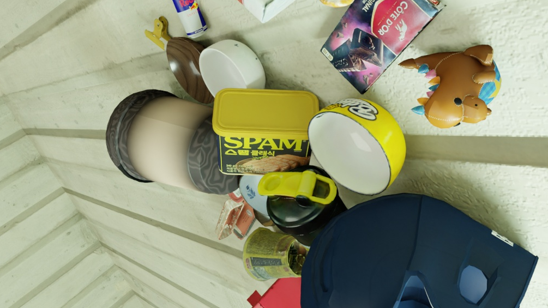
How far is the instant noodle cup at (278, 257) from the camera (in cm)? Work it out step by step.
Edge pixels: (242, 254), (306, 254)
Actual span ≈ 11.8 cm
Span in pixels = 306 − 242 = 64 px
Focal length ≈ 500 px
Depth = focal length × actual span ÷ span in pixels = 500 × 11.8 ÷ 64 = 92.2 cm
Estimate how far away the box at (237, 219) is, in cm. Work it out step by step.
Edge pixels: (241, 200), (241, 239)
Actual span ≈ 7.9 cm
Span in pixels = 239 − 200 = 39 px
Depth = focal length × actual span ÷ span in pixels = 500 × 7.9 ÷ 39 = 101.3 cm
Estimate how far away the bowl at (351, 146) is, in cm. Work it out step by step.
Edge pixels: (309, 145), (406, 145)
Actual span ≈ 11.3 cm
Span in pixels = 406 − 309 = 97 px
Depth = focal length × actual span ÷ span in pixels = 500 × 11.3 ÷ 97 = 58.2 cm
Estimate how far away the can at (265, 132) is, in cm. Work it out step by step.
Edge pixels: (212, 112), (318, 111)
Actual span ≈ 14.4 cm
Span in pixels = √((318 − 212)² + (112 − 111)²) = 106 px
Depth = focal length × actual span ÷ span in pixels = 500 × 14.4 ÷ 106 = 67.9 cm
